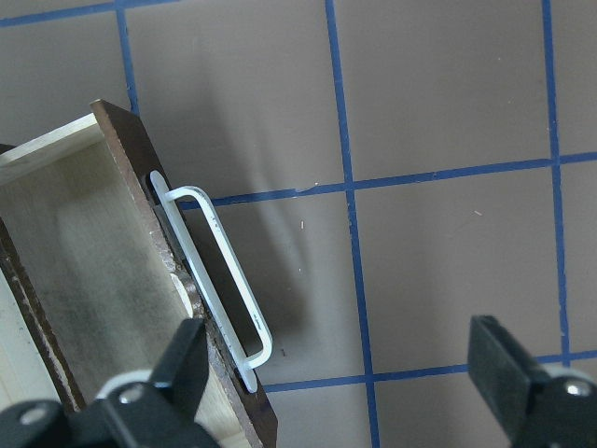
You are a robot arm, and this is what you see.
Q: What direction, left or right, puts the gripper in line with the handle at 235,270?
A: Left
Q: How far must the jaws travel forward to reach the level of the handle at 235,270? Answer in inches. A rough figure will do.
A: 8 inches
